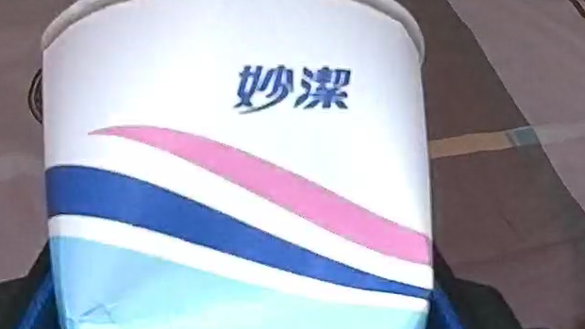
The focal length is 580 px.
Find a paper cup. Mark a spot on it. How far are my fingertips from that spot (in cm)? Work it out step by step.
Where the fingertips would meet: at (237, 238), depth ≈ 13.1 cm
Paper cup: at (238, 154), depth ≈ 9.3 cm
Ahead = object depth − fingertip depth = 9.3 − 13.1 = -3.8 cm
Right of the fingertips ≈ 0.0 cm
Down from the fingertips ≈ -2.4 cm
Straight-line distance = √(ahead² + right² + down²) = √((-3.8)² + 0.0² + (-2.4)²) = 4.5 cm
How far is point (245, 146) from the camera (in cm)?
9.3
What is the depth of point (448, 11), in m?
0.46
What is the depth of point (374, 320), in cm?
8.8
